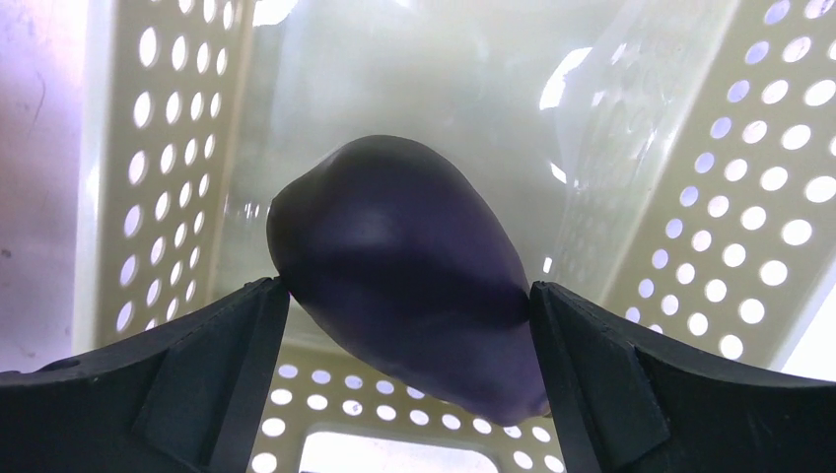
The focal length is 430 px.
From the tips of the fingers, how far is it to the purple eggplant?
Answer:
approximately 32 millimetres
